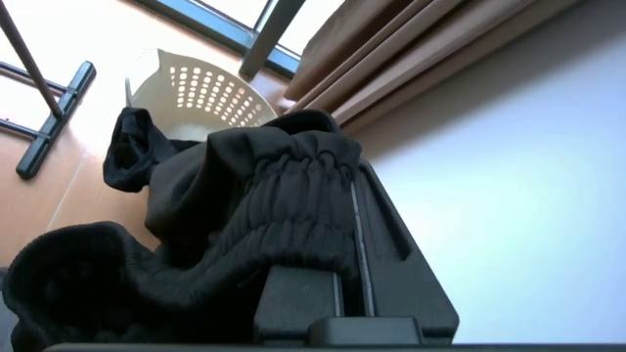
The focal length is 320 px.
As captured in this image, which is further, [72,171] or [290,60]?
[290,60]

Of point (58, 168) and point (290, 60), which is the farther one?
point (290, 60)

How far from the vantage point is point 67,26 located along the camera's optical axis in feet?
3.393

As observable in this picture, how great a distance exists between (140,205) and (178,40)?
0.636 metres

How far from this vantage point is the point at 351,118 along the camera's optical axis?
1180 millimetres

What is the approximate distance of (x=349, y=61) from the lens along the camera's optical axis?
1.023 meters

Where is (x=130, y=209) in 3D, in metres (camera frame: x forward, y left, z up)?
(1.017, 0.582, -0.103)

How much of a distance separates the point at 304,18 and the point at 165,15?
55.8 cm

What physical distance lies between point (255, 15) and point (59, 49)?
0.712 m

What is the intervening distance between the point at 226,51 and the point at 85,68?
49.2 cm

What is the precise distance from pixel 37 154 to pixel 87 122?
6.45 inches

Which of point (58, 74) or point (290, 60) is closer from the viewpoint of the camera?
point (58, 74)

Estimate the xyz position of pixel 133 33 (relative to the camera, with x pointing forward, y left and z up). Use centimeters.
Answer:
(112.2, 63.4, 51.6)

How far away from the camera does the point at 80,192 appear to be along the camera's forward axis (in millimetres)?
966

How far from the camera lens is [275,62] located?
1.354 meters

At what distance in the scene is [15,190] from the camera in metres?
0.899

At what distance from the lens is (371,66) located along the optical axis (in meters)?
0.966

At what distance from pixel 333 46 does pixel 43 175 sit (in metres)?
0.981

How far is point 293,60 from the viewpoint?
1.404m

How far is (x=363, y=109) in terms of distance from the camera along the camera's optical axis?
1080 millimetres

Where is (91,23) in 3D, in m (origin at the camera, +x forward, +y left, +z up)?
(1.068, 0.749, 0.526)
